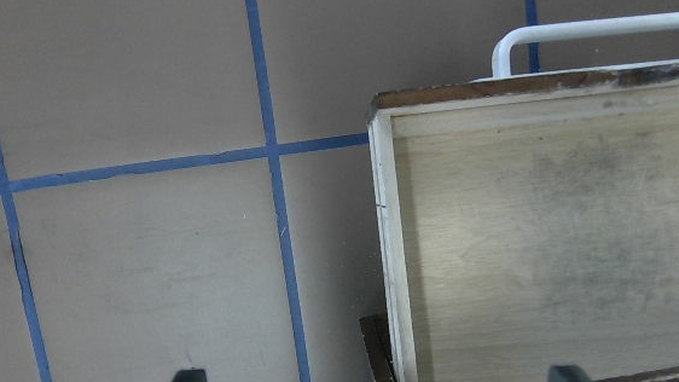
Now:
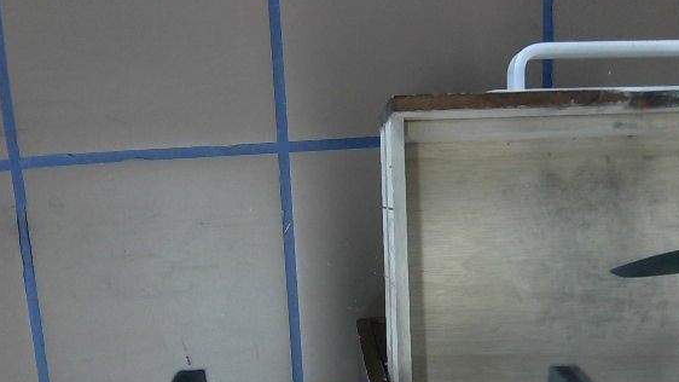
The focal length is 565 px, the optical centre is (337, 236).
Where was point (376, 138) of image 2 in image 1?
[365, 135]
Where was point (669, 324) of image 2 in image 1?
[674, 301]
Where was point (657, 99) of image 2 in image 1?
[646, 76]
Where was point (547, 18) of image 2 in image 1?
[530, 1]
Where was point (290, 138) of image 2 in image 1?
[279, 141]
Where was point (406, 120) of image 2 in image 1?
[393, 116]
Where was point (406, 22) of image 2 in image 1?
[387, 14]
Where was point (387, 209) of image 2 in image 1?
[380, 207]
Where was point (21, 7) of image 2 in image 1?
out of view
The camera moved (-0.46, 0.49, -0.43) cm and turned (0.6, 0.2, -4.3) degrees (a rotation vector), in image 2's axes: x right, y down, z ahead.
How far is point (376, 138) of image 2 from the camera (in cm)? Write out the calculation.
Match in image 1: (365, 135)
Lens distortion: small
With the camera's turn undone = (365, 135) rotated by (-0.6, -0.2, 4.3) degrees = (370, 143)
Shift in x = 370 - 376 = -6 px, too small to triangulate
Estimated depth ≈ 50.9 cm
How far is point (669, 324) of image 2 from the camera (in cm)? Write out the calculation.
Match in image 1: (674, 301)
Lens distortion: small
With the camera's turn undone = (674, 301) rotated by (-0.6, -0.2, 4.3) degrees = (666, 332)
Shift in y = 332 - 324 = 8 px, too small to triangulate
Estimated depth ≈ 40.6 cm
